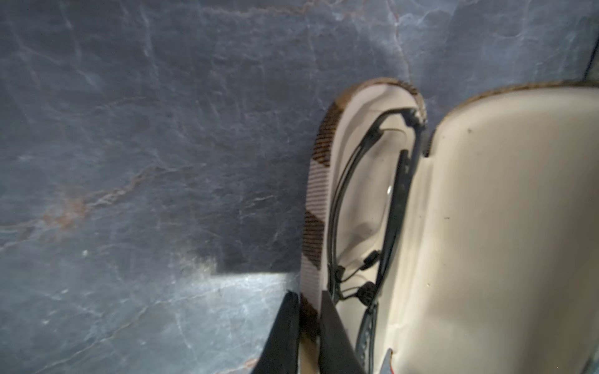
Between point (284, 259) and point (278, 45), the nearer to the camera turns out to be point (278, 45).
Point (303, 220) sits 0.102 m from the camera.
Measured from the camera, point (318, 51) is 0.084 m away.
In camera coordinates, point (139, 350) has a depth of 0.100 m.
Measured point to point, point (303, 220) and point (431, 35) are 0.097 m apart.
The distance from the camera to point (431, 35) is 0.093 m.
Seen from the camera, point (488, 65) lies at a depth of 0.104 m.
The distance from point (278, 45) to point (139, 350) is 0.143 m.
